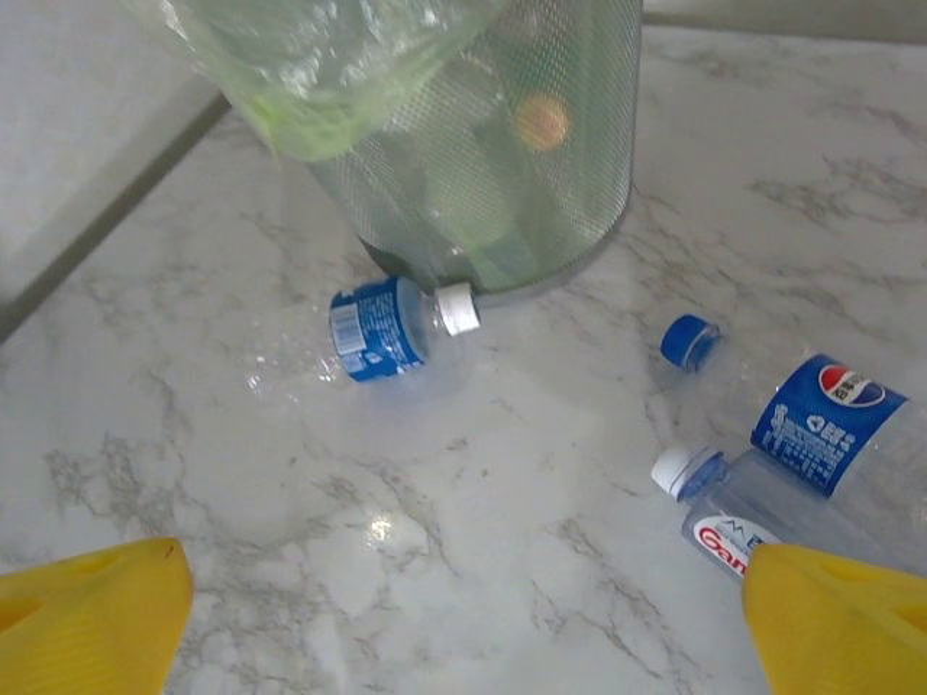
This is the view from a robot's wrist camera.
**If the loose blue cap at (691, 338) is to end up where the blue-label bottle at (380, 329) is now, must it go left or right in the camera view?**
left

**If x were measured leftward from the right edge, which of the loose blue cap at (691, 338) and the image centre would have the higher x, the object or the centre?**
the centre

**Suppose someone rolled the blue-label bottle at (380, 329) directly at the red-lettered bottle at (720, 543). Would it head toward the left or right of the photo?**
right

